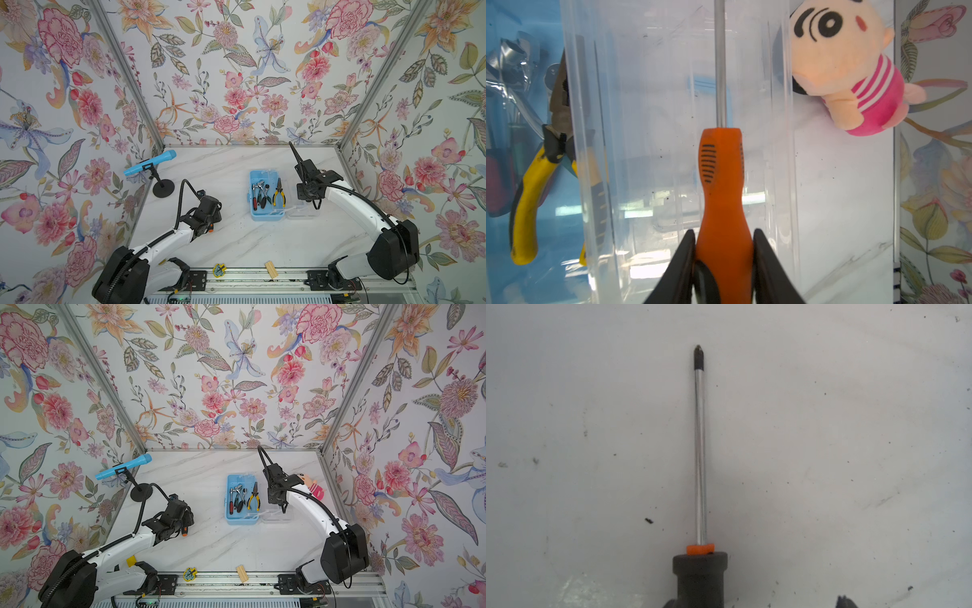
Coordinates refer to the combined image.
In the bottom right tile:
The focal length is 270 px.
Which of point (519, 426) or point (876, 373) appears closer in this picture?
point (519, 426)

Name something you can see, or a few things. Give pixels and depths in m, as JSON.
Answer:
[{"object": "chrome shaft", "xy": [701, 445], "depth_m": 0.147}]

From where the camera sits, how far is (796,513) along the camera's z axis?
147 mm

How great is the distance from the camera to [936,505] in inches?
6.16

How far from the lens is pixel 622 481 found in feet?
0.47

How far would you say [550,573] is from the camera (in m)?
0.13

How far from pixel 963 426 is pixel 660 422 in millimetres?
199

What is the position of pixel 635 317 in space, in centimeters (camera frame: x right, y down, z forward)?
(-5.1, -7.2, 16.0)

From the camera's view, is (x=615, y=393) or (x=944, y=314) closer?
(x=615, y=393)

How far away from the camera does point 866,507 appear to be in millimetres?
152

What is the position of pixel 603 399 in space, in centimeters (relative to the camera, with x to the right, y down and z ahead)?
(-6.4, -2.7, 14.9)

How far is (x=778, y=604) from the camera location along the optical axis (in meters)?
0.14

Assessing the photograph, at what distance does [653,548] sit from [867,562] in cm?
11.8

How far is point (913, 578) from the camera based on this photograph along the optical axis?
147 millimetres

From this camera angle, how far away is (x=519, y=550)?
0.438 feet

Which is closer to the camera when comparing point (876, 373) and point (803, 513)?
point (803, 513)

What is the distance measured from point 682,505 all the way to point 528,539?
69mm

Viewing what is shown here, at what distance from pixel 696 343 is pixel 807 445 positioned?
85 mm
